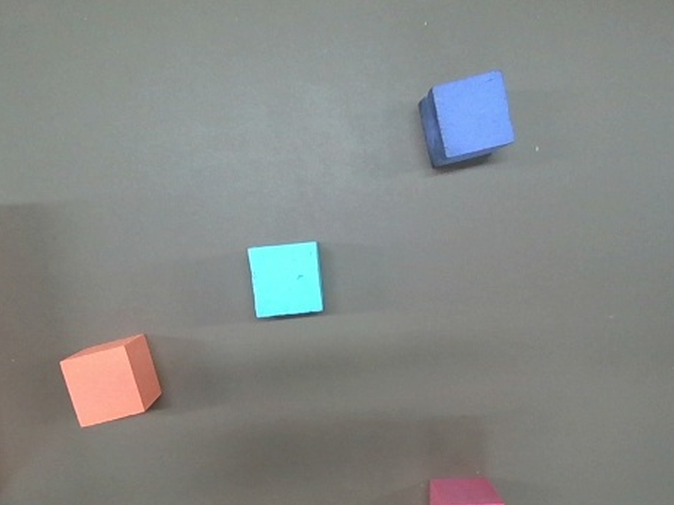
[request] Once the picture is given a quarter turn to the right, is the free block at (x=465, y=112) positioned higher or lower than the orange block at (x=112, y=382)?
(A) lower
(B) higher
[reply] (A) lower
[request] Suppose a caption reads 'the orange block at (x=112, y=382) appears on the right side of the free block at (x=465, y=112)'. Is the caption in error?
(A) no
(B) yes
[reply] (B) yes
[request] To crop the orange block at (x=112, y=382) out of the photo while keeping the free block at (x=465, y=112), which edge should you trim from: top or bottom?
(A) bottom
(B) top
[reply] (A) bottom
[request] A graduated filter darkens the photo progressively toward its bottom edge. Which of the free block at (x=465, y=112) or the orange block at (x=112, y=382) gets darkened more?
(A) the orange block
(B) the free block
[reply] (A) the orange block
